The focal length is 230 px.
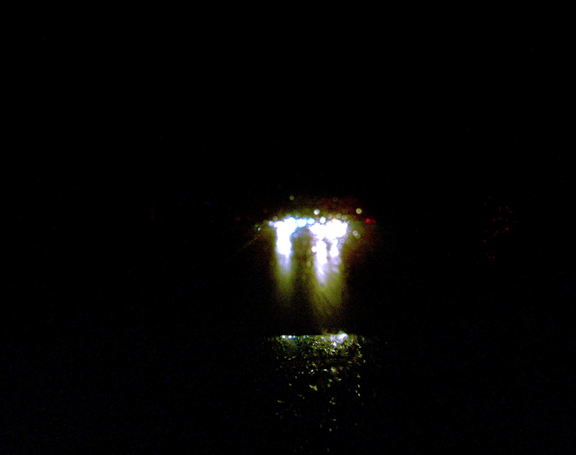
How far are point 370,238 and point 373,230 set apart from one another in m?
4.11

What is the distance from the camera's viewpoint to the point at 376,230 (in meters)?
24.7

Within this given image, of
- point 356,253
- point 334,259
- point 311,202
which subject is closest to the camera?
point 311,202

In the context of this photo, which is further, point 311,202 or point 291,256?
point 291,256

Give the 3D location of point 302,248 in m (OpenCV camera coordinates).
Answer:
(0.83, 1.17, 12.92)

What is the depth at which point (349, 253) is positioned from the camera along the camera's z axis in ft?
37.6

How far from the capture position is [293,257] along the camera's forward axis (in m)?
9.63

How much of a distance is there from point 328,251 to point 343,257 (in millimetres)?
1877

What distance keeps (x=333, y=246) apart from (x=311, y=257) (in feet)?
16.6

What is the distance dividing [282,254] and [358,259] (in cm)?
332

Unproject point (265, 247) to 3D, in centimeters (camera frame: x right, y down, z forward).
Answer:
(-136, 120, 1339)

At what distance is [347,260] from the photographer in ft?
30.8

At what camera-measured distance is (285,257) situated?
9.60 m

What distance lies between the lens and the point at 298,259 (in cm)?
945

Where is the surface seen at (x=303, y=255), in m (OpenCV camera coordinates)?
(0.70, 1.27, 10.47)

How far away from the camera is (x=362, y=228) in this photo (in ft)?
96.6

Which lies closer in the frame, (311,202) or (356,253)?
(311,202)

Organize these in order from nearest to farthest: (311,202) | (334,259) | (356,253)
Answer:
(311,202)
(334,259)
(356,253)

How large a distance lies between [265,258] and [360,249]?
6.27 meters

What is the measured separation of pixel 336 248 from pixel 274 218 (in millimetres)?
66049

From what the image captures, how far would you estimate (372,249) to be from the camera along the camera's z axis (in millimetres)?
12806

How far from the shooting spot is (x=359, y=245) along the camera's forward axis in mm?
15486
